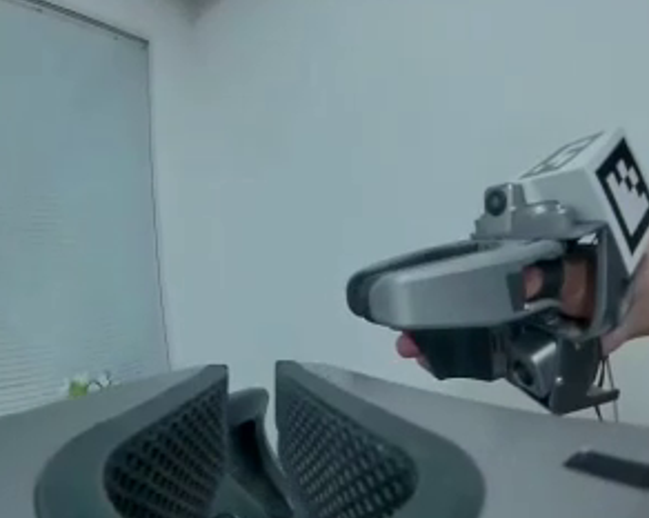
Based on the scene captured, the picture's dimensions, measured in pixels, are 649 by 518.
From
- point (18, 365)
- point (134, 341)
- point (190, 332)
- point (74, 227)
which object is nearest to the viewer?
point (18, 365)

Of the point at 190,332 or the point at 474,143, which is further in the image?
the point at 190,332

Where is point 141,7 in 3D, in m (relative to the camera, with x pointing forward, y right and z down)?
(1.221, -0.873, -1.253)

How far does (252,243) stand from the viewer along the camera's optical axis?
1.363m

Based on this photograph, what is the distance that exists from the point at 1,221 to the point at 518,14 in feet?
5.915

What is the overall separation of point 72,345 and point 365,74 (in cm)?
142.2

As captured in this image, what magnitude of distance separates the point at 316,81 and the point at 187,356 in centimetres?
126.7

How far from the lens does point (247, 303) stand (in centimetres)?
138.2

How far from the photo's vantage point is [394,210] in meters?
1.109

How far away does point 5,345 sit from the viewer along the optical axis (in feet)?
2.431

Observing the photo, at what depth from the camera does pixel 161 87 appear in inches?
52.06

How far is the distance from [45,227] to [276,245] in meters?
0.857

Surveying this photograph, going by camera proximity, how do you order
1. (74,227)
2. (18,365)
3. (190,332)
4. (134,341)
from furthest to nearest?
1. (190,332)
2. (134,341)
3. (74,227)
4. (18,365)

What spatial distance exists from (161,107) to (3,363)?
1.230 m

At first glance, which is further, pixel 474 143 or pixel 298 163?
pixel 298 163

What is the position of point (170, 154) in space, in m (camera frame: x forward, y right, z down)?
(1.357, -0.692, -0.470)

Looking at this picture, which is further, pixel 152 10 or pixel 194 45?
pixel 194 45

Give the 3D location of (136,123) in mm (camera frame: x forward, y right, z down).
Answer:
(1211, -795, -578)

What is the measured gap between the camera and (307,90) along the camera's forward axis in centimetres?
122.5

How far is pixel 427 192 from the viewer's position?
3.481 ft

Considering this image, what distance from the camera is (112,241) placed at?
110.2 centimetres

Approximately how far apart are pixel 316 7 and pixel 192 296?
1372 millimetres

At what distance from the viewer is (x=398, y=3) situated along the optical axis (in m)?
1.041
